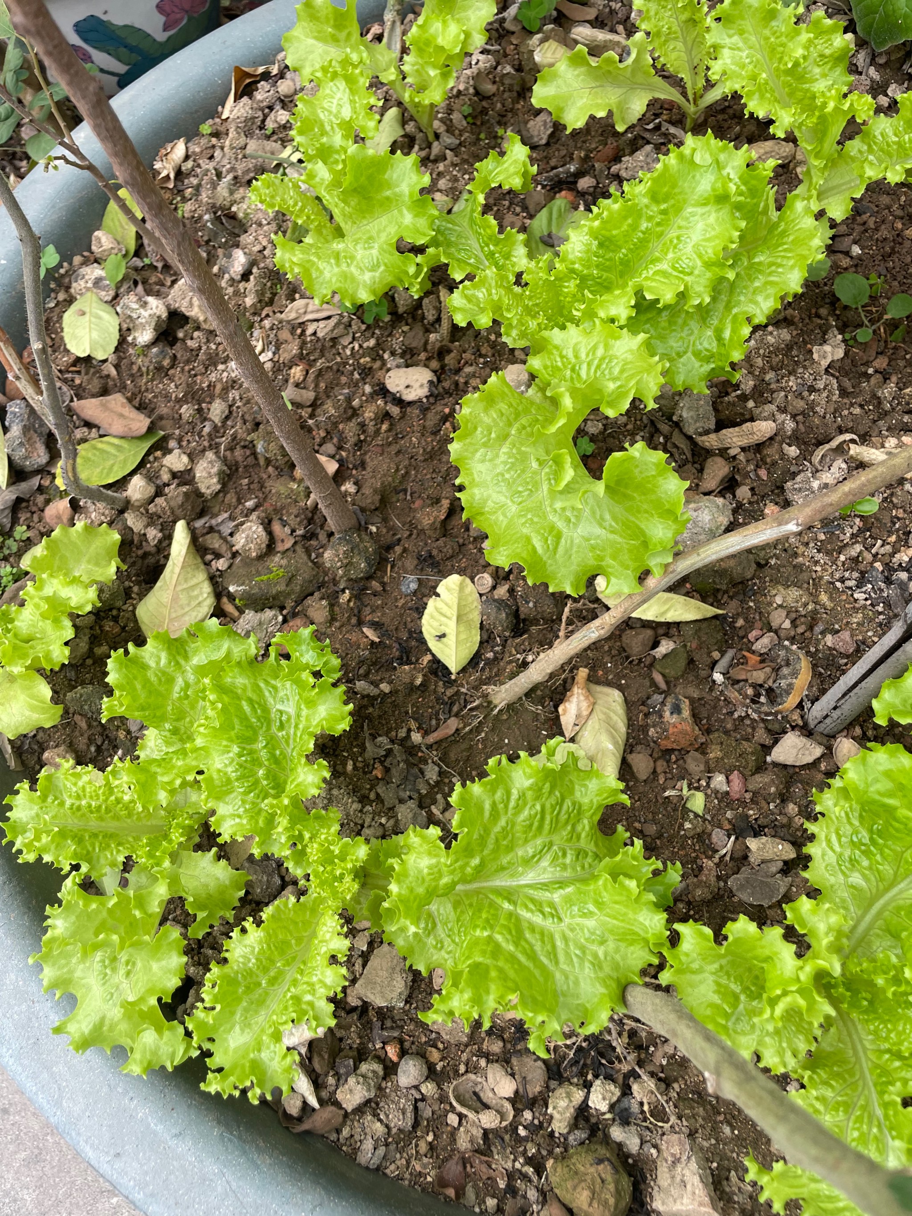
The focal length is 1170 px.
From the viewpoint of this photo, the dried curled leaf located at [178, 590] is 46.4cm away.
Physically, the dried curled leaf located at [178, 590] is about 4.4cm in length.
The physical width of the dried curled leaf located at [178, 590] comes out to 2.4cm.
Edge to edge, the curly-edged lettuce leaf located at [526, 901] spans 9.4cm.
